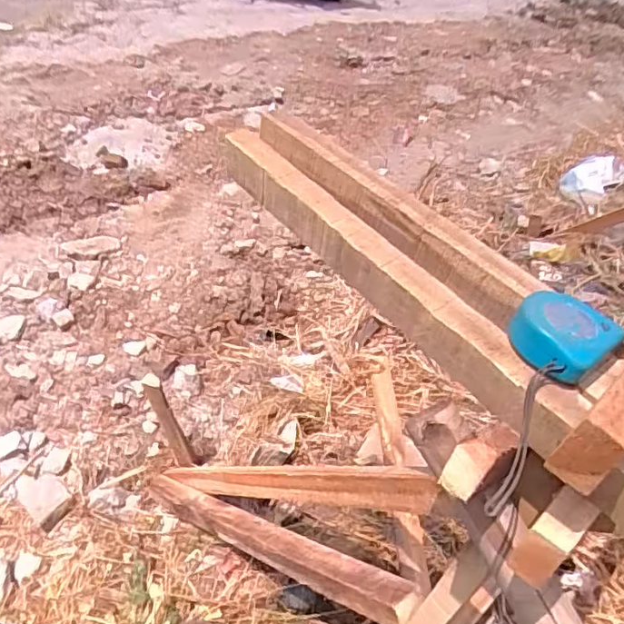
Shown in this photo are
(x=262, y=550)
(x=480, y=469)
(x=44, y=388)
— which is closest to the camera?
(x=480, y=469)

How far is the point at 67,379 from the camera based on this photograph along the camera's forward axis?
1.698 metres

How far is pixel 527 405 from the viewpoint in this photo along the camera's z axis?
44.0 centimetres

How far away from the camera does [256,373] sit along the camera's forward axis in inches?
69.76

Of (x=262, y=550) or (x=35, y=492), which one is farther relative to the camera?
(x=35, y=492)

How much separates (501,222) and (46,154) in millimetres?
2155

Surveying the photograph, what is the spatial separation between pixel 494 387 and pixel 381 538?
84.6cm

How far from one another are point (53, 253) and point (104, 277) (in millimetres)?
235

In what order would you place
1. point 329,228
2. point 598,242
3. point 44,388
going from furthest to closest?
point 598,242 → point 44,388 → point 329,228

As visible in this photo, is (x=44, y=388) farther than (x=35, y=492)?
Yes

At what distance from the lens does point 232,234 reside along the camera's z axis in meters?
2.317

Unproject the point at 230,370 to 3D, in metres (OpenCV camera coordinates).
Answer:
(-0.265, 0.189, 1.804)

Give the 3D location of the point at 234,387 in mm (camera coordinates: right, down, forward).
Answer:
(-247, 241, 1772)

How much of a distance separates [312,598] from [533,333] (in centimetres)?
93.6

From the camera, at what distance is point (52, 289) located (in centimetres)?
194.5

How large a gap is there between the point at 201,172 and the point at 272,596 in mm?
1911

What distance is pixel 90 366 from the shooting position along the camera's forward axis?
1724 millimetres

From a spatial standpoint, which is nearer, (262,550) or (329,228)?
(329,228)

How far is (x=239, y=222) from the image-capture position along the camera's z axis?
7.965ft

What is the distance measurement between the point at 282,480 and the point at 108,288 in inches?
49.21

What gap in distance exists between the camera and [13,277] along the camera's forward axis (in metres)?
2.001

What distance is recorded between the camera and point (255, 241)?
229.0 centimetres

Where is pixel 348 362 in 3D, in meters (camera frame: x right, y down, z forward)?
(0.110, 0.156, 1.709)
